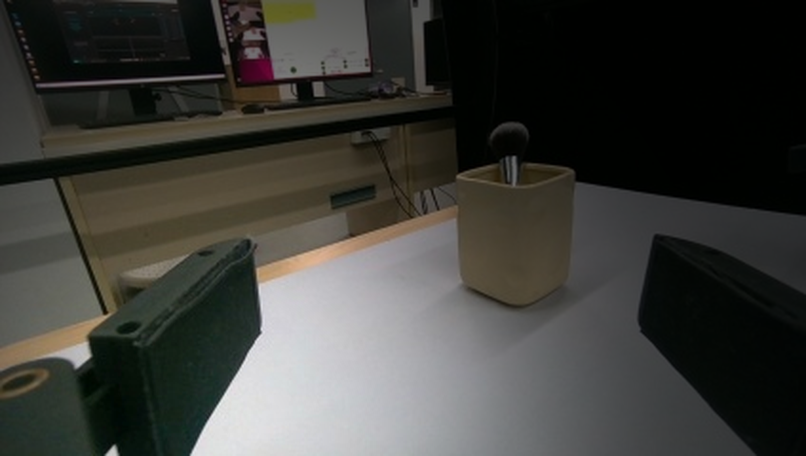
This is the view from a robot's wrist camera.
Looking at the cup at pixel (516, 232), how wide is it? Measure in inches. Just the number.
4
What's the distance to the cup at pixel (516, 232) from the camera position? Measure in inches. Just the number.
13
